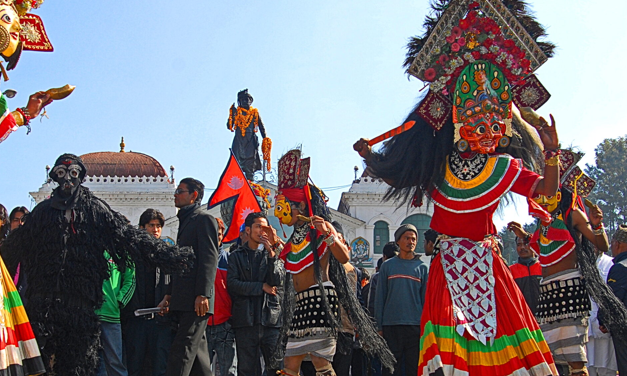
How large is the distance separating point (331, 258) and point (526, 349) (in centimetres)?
190

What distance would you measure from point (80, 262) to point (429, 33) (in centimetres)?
319

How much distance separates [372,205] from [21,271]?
40327mm

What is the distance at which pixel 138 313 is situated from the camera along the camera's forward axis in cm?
690

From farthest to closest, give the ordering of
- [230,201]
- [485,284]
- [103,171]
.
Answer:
1. [103,171]
2. [230,201]
3. [485,284]

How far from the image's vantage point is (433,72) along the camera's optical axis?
19.9 feet

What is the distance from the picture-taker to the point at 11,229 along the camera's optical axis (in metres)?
7.75

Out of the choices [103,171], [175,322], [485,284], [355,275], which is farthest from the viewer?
[103,171]

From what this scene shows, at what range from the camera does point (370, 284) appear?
9026mm

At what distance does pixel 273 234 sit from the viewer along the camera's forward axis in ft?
25.0

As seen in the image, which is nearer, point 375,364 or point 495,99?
point 495,99

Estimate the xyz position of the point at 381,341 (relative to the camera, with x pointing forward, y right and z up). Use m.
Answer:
(6.44, 0.55, -1.24)

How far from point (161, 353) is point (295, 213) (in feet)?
6.47

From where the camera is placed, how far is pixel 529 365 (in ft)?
17.0

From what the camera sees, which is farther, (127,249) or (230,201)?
(230,201)

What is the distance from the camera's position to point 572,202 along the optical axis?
7072 mm

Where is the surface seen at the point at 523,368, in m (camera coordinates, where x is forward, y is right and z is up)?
(5.17, 1.36, -1.17)

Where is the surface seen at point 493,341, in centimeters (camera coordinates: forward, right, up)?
(529, 120, -102)

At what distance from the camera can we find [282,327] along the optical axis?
6.52 m

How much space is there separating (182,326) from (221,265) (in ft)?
7.49

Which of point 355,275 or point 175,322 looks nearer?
point 175,322

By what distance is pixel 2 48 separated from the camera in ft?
15.3

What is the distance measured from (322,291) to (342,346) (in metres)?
0.81
